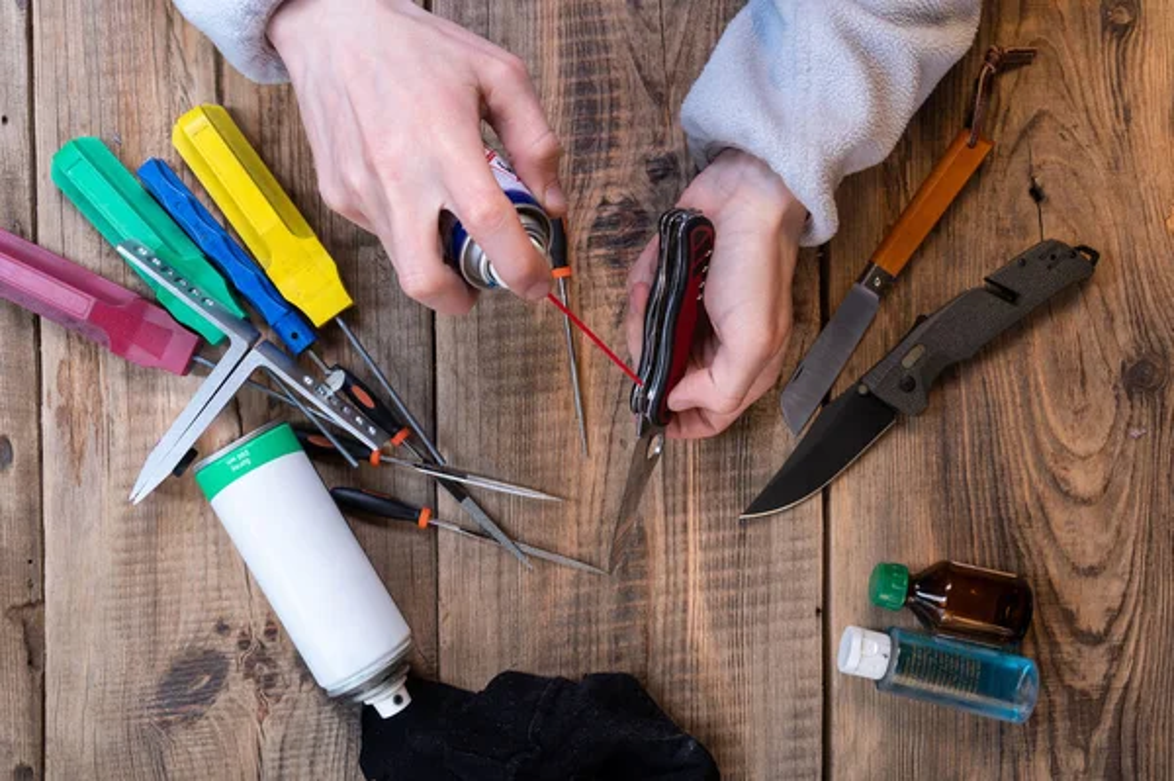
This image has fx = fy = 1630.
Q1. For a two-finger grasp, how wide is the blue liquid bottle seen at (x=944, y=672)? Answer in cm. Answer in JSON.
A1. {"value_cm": 3.4}

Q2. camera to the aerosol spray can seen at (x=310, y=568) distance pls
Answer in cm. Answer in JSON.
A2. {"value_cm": 83.3}

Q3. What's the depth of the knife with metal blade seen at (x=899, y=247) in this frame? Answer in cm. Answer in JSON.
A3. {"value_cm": 85.3}

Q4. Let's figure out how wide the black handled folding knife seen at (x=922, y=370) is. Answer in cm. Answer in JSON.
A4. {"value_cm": 2.8}

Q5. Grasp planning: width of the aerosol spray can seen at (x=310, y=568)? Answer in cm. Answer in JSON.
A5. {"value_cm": 5.4}

